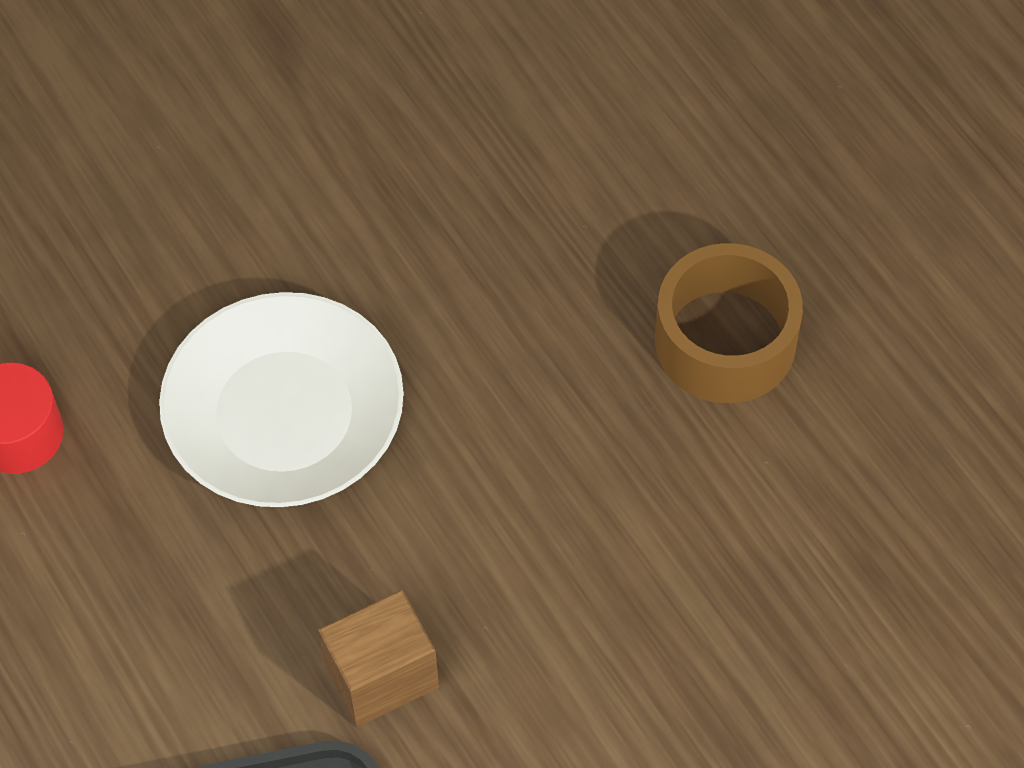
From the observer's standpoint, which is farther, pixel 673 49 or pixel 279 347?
pixel 673 49

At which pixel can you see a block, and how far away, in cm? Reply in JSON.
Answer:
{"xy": [379, 658], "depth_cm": 149.0}

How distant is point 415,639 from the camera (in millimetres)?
1496

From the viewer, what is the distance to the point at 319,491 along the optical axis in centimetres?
159.1

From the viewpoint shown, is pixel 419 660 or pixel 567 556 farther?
pixel 567 556

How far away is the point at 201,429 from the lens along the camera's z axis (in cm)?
162.5

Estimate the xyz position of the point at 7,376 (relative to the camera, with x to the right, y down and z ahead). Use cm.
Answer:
(-32.5, -0.5, 160.6)

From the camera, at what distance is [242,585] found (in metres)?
1.58

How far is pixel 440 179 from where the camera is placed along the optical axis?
172.8cm

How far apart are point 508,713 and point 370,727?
0.09 m

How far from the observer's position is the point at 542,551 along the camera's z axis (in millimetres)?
1592

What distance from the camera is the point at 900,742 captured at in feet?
5.01

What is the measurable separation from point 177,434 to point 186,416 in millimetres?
17

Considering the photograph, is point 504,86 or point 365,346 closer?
point 365,346

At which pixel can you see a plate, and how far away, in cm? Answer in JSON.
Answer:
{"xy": [281, 399], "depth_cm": 164.2}

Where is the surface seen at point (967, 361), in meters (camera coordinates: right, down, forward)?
(0.302, -0.015, 1.655)

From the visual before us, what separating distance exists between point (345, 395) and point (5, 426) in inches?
8.68

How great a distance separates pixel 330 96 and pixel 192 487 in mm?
317

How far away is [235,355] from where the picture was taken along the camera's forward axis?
1.65 m
